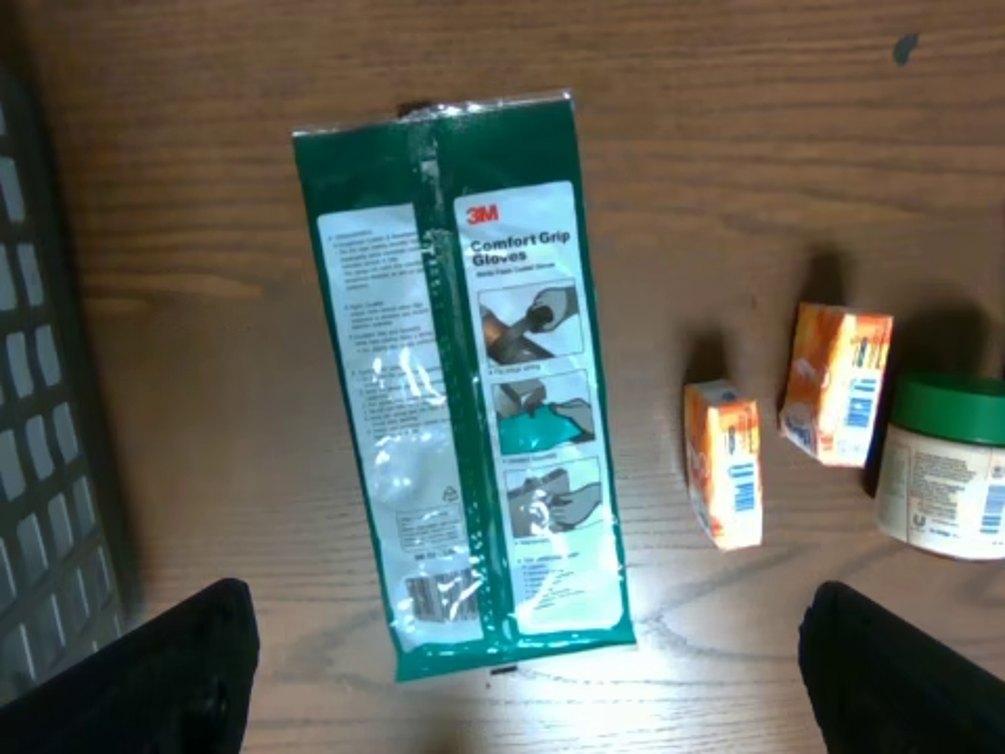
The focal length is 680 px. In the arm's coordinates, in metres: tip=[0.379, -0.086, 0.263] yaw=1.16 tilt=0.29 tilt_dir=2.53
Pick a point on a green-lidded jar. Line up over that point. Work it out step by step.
Green-lidded jar: pixel (968, 419)
Going straight down, the gripper lands at: (492, 355)
Error right in the picture ~ 0.223 m
Error up in the picture ~ -0.023 m
Picture right, in the arm's axes = (cos(yaw), sin(yaw)) = (cos(1.16), sin(1.16)) = (0.399, 0.917)
Picture up, in the arm's axes = (-sin(yaw), cos(yaw)) = (-0.917, 0.399)
Move = error right * picture right + error up * picture up = 0.223 * (0.399, 0.917) + (-0.023) * (-0.917, 0.399) = (0.110, 0.195) m
Goal = tip + move = (0.379, -0.086) + (0.110, 0.195) = (0.489, 0.109) m
Length of the move = sqrt(0.110**2 + 0.195**2) = 0.224 m
Lined up before moving (within 0.02 m)? 0.224 >= 0.02, so no
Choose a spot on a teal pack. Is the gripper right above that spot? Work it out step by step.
Teal pack: pixel (442, 187)
Going straight down, the gripper lands at: (492, 355)
Error right in the picture ~ -0.025 m
Error up in the picture ~ 0.083 m
Picture right, in the arm's axes = (cos(yaw), sin(yaw)) = (cos(1.16), sin(1.16)) = (0.399, 0.917)
Picture up, in the arm's axes = (-sin(yaw), cos(yaw)) = (-0.917, 0.399)
Move = error right * picture right + error up * picture up = -0.025 * (0.399, 0.917) + 0.083 * (-0.917, 0.399) = (-0.086, 0.010) m
Goal = tip + move = (0.379, -0.086) + (-0.086, 0.010) = (0.293, -0.076) m
Length of the move = sqrt((-0.086)**2 + 0.010**2) = 0.087 m
Lined up (within 0.02 m)? 0.087 >= 0.02, so no
